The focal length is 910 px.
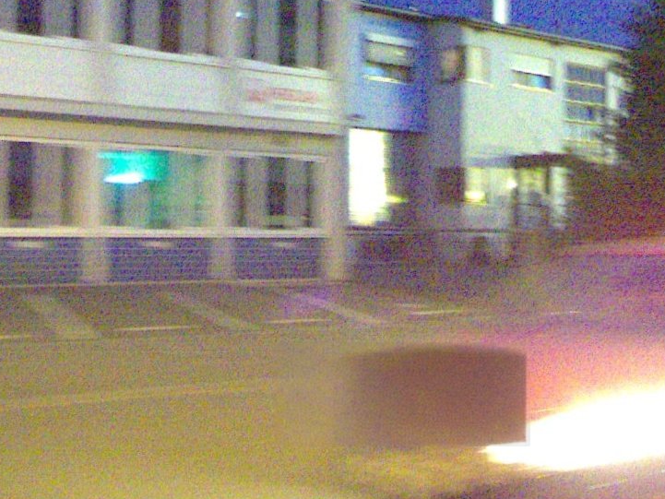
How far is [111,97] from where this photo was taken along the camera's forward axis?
16.3 meters

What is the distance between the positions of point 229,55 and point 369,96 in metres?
15.4

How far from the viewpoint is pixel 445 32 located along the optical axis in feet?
115

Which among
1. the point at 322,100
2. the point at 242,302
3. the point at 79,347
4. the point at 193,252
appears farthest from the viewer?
the point at 322,100

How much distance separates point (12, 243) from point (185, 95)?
4.50 m

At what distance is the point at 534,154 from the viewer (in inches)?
1459

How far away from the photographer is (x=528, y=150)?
1448 inches

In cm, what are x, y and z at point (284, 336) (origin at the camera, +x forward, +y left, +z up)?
(1270, 69, -114)

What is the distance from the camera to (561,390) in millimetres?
5059

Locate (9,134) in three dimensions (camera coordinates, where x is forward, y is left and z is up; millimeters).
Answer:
(15288, 5675, 1958)

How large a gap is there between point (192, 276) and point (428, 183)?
61.4 feet

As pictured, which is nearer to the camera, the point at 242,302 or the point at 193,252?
the point at 242,302

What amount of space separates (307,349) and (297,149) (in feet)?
28.4

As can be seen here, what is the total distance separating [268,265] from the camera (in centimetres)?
1950

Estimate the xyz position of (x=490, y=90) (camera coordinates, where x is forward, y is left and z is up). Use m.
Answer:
(35.16, -5.52, 5.59)

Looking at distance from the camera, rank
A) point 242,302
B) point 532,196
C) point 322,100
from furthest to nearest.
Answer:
point 532,196, point 322,100, point 242,302

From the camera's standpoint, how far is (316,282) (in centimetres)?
1977

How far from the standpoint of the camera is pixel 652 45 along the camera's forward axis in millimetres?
28794

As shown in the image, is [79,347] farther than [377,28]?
No

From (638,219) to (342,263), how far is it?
811 centimetres

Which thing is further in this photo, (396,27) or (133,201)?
(396,27)

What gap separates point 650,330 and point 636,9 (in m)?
23.5

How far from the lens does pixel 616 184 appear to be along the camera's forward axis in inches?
977
